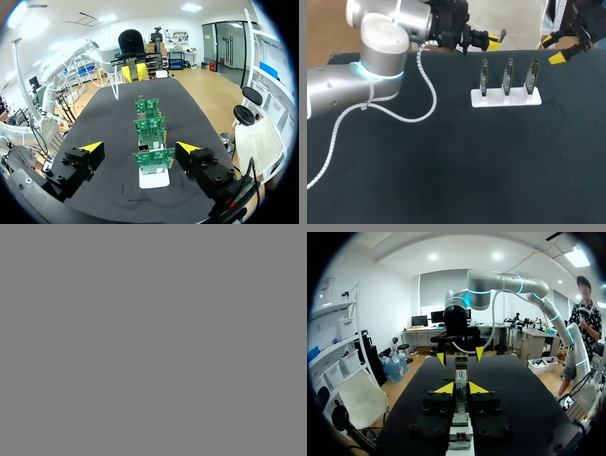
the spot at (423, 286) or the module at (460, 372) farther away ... spot at (423, 286)
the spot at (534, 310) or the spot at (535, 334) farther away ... spot at (534, 310)
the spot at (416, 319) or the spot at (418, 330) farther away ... spot at (416, 319)
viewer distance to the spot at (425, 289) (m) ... 2.71
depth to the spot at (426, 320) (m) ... 2.98
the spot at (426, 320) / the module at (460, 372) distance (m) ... 3.20
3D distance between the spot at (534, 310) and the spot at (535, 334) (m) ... 1.74
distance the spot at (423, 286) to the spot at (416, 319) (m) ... 1.19
